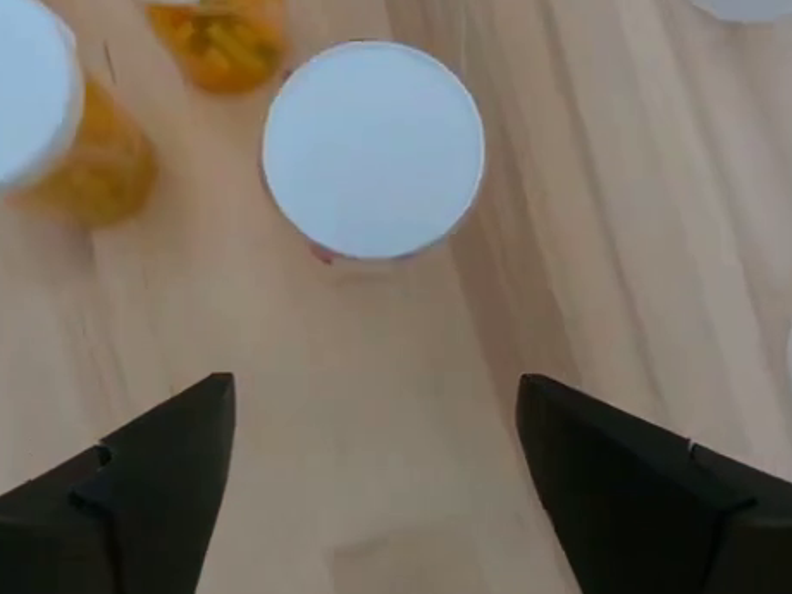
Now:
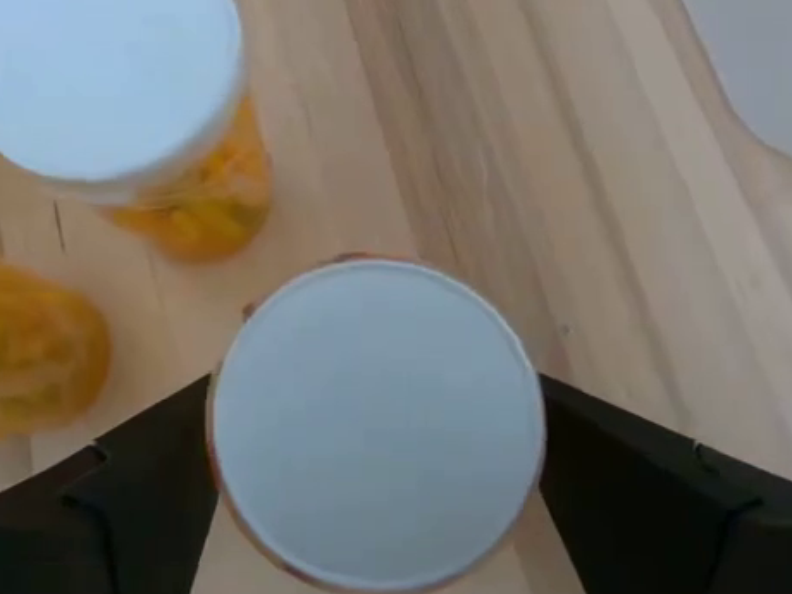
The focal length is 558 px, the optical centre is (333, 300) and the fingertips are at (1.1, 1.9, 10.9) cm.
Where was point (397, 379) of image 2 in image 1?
[390, 126]
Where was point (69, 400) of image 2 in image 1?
[129, 196]
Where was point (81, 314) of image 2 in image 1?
[135, 131]
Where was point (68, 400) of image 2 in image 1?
[128, 195]
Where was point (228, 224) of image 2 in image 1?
[253, 62]
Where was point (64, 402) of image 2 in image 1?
[125, 196]
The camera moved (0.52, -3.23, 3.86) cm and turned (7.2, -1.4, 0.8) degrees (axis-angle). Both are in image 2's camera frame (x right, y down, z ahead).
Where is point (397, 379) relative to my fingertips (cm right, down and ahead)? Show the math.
Same point in image 1: (390, 126)
Lens distortion: small
Without the rotation = (390, 126) rotated by (-7.2, 1.4, -0.8) degrees = (400, 199)
Shift in y = 199 − 379 = -180 px
Pixels from centre = 199 − 300 = -101 px
Depth = (focal length × move down − pixels from centre × move ahead) / shift = (558 × (-3.23) − (-101) × 3.86) / (-180) = (-1802.34 − (-389.86)) / (-180) = -1412.48 / (-180) = 7.8 cm
Right of the camera = (x − centre x) × depth / focal length = (397 − 333) × 7.8 / 558 = 0.9 cm
Down from the camera = (y − centre y) × depth / focal length = (379 − 300) × 7.8 / 558 = 1.1 cm
Offset = (right, down, depth) − fingertips = (0.9, 1.1, 7.8) − (1.1, 1.9, 10.9) = (-0.2, -0.8, -3.1) cm
Between the fingers? maybe
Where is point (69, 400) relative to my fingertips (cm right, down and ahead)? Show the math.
Same point in image 1: (129, 196)
Lens distortion: small
Without the rotation = (129, 196) rotated by (-7.2, 1.4, -0.8) degrees = (146, 271)
Shift in y = 271 − 400 = -129 px
Pixels from centre = 271 − 300 = -29 px
Depth = (focal length × move down − pixels from centre × move ahead) / shift = (558 × (-3.23) − (-29) × 3.86) / (-129) = (-1802.34 − (-111.94)) / (-129) = -1690.4 / (-129) = 13.1 cm
Right of the camera = (x − centre x) × depth / focal length = (69 − 333) × 13.1 / 558 = -6.2 cm
Down from the camera = (y − centre y) × depth / focal length = (400 − 300) × 13.1 / 558 = 2.3 cm
Offset = (right, down, depth) − fingertips = (-6.2, 2.3, 13.1) − (1.1, 1.9, 10.9) = (-7.3, 0.4, 2.2) cm
Between the fingers? no
